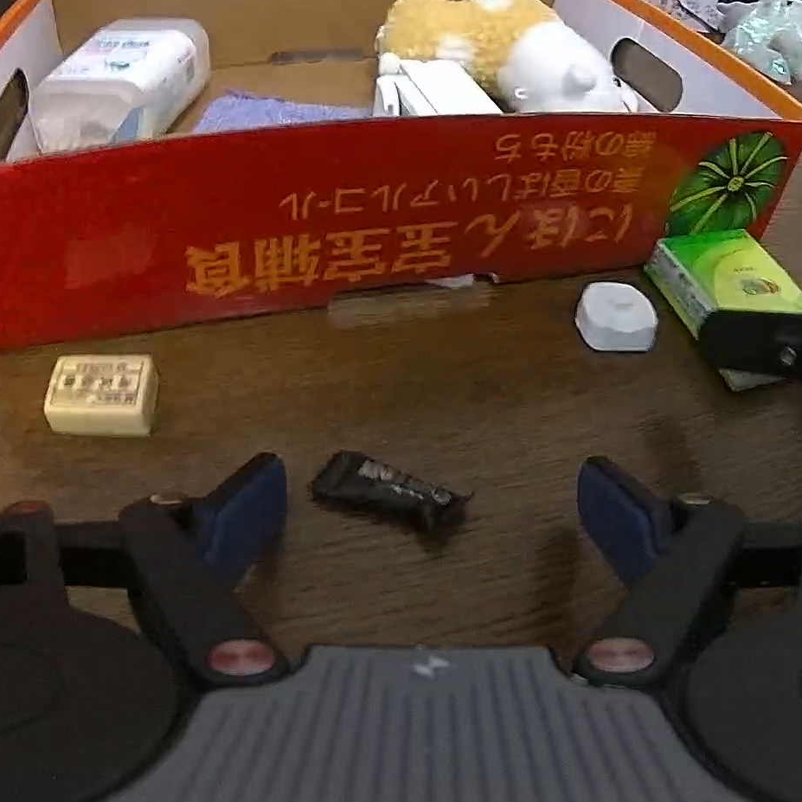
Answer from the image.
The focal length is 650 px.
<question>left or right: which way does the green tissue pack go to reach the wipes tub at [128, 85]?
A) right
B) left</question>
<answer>B)</answer>
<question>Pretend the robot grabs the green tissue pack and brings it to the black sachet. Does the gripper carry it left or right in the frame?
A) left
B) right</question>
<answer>A)</answer>
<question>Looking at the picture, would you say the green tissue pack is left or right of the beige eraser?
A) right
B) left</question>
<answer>A)</answer>
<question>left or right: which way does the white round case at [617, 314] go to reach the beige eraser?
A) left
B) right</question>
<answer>A)</answer>
